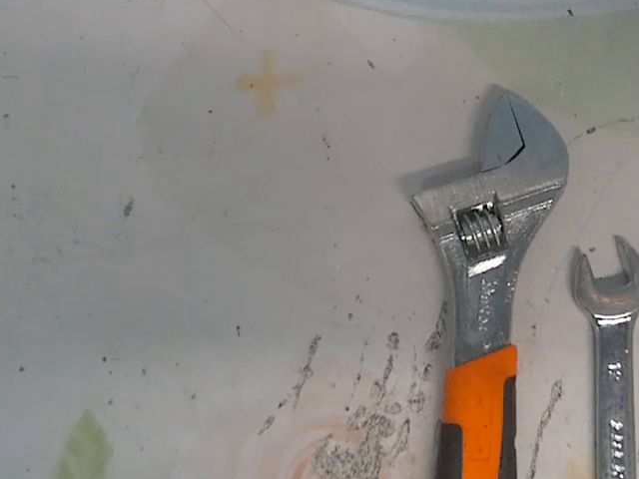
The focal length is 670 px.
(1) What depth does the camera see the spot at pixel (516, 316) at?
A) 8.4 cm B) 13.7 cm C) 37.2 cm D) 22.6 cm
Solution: D) 22.6 cm
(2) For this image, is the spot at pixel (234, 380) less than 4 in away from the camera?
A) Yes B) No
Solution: B) No
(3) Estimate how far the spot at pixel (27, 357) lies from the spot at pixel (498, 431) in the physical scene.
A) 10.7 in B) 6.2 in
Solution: B) 6.2 in
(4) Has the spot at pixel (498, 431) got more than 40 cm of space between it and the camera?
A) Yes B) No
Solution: B) No
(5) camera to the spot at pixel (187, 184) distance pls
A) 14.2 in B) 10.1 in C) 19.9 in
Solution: B) 10.1 in
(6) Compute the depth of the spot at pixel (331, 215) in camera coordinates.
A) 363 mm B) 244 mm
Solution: B) 244 mm
